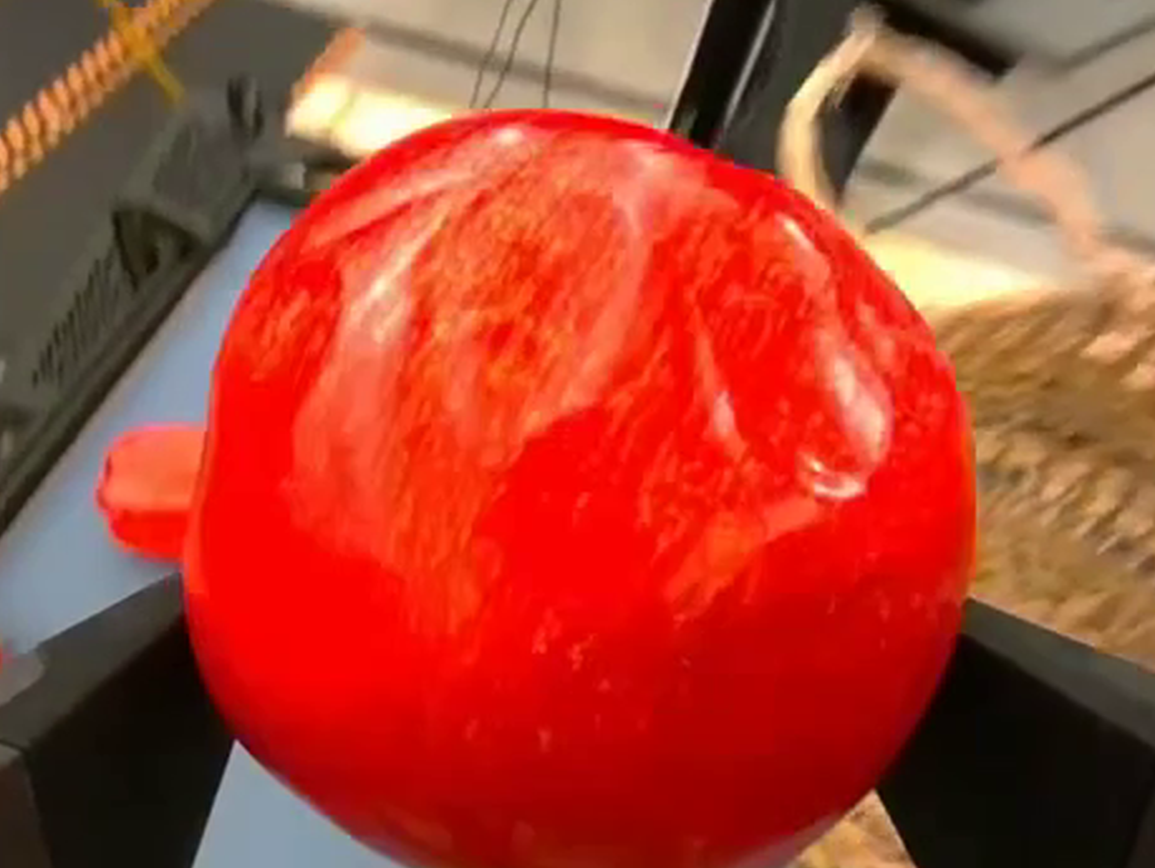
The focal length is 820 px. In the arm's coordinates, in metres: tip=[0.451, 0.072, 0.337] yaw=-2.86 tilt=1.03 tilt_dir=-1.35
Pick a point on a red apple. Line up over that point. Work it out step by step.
Red apple: pixel (578, 495)
Spot straight below the gripper: (533, 591)
Error right in the picture: about -0.006 m (as if seen from straight overhead; perspective puts the point's pixel right of the landing spot)
Error up in the picture: about -0.016 m (as if seen from straight overhead; perspective puts the point's pixel above the landing spot)
Picture right, in the arm's axes = (cos(yaw), sin(yaw)) = (cos(-2.86), sin(-2.86)) = (-0.961, -0.278)
Picture up, in the arm's axes = (-sin(yaw), cos(yaw)) = (0.278, -0.961)
Move = error right * picture right + error up * picture up = -0.006 * (-0.961, -0.278) + (-0.016) * (0.278, -0.961) = (0.001, 0.017) m
New position = tip + move = (0.451, 0.072) + (0.001, 0.017) = (0.452, 0.089) m
Length of the move = sqrt(0.001^2 + 0.017^2) = 0.017 m
Lined up to begin with (within 0.02 m)? 0.017 < 0.02, so yes
